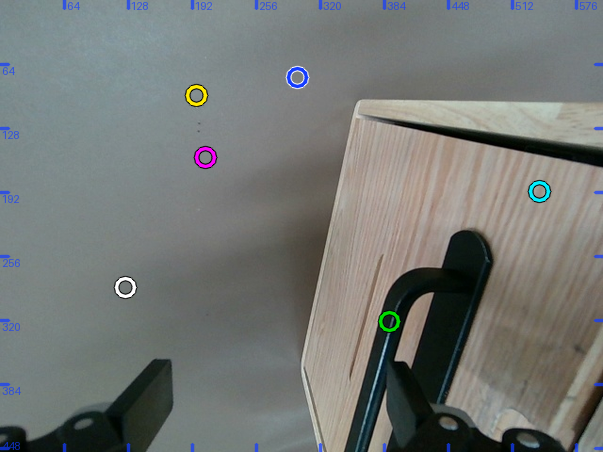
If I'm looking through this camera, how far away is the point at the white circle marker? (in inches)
roughly 15.7 inches
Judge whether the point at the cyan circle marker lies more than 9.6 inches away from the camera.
no
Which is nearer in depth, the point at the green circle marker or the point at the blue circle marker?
the point at the green circle marker
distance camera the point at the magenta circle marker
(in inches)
roughly 14.5 inches
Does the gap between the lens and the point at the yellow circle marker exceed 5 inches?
yes
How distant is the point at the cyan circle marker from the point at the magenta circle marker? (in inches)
roughly 12.0 inches
